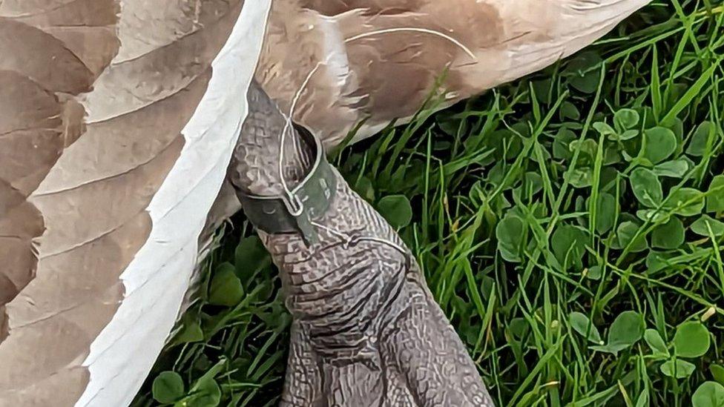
Set the gripper width for the dark metal clip on leg: how wide is it?
=> 0.020 metres.
